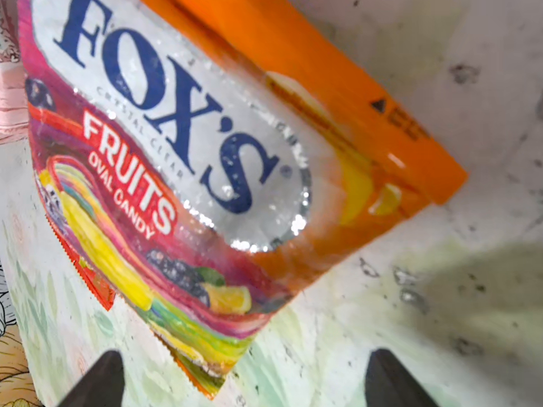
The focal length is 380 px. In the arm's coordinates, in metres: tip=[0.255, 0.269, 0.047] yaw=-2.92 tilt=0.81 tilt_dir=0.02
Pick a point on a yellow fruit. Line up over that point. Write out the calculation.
Yellow fruit: at (231, 298)
Going straight down, the gripper lands at: (328, 299)
Gap right in the image ≈ -0.011 m
Gap up in the image ≈ 0.011 m
Image right, in the arm's axes = (cos(yaw), sin(yaw)) = (cos(-2.92), sin(-2.92)) = (-0.976, -0.220)
Image up, in the arm's axes = (-sin(yaw), cos(yaw)) = (0.220, -0.976)
Move = gap right × image right + gap up × image up = -0.011 × (-0.976, -0.220) + 0.011 × (0.220, -0.976) = (0.013, -0.008) m
Target = tip + move = (0.255, 0.269) + (0.013, -0.008) = (0.268, 0.261) m
Length of the move = √(0.013² + (-0.008)²) = 0.015 m
Lined up before moving (within 0.02 m)? 0.015 < 0.02, so yes
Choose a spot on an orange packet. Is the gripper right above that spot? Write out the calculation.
Orange packet: at (227, 159)
Going straight down, the gripper lands at: (328, 299)
Gap right in the image ≈ -0.007 m
Gap up in the image ≈ 0.050 m
Image right, in the arm's axes = (cos(yaw), sin(yaw)) = (cos(-2.92), sin(-2.92)) = (-0.976, -0.220)
Image up, in the arm's axes = (-sin(yaw), cos(yaw)) = (0.220, -0.976)
Move = gap right × image right + gap up × image up = -0.007 × (-0.976, -0.220) + 0.050 × (0.220, -0.976) = (0.018, -0.047) m
Target = tip + move = (0.255, 0.269) + (0.018, -0.047) = (0.273, 0.222) m
Length of the move = √(0.018² + (-0.047)²) = 0.050 m
Lined up (within 0.02 m)? 0.050 ≥ 0.02, so no
